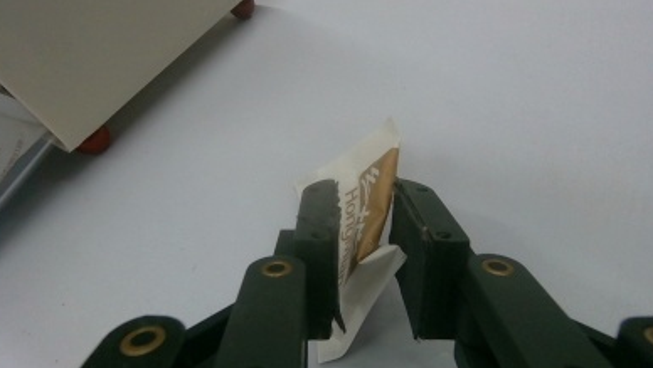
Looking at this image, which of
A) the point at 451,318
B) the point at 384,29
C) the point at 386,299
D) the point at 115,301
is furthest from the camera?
the point at 384,29

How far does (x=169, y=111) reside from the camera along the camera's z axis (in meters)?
0.187

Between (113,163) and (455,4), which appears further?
(455,4)

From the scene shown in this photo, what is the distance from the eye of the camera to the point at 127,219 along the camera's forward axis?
15.0cm

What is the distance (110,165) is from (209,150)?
0.047 meters

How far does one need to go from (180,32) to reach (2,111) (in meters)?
0.083

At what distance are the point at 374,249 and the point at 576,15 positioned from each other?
191 mm

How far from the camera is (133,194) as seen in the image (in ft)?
0.518

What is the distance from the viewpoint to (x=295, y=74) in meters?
0.192

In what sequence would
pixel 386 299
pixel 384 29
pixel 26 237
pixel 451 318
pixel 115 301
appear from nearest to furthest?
pixel 451 318, pixel 386 299, pixel 115 301, pixel 26 237, pixel 384 29

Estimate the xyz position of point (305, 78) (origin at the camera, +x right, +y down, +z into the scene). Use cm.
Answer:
(-1.1, -5.5, 18.9)

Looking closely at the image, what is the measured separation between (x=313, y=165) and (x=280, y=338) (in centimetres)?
10.7

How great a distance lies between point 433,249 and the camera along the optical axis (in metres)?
0.073

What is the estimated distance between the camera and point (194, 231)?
0.143 m

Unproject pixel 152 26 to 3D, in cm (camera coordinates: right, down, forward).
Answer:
(-7.9, -7.2, 16.7)

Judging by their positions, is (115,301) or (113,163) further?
(113,163)

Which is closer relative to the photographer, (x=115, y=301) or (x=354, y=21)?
(x=115, y=301)

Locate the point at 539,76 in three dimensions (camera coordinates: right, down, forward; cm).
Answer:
(10.0, -5.1, 17.0)

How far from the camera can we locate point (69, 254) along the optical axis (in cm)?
14.4

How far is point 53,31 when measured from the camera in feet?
0.438

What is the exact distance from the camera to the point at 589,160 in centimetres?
14.0

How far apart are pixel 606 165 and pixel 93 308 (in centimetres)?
19.7

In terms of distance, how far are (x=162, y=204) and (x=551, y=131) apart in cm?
16.5
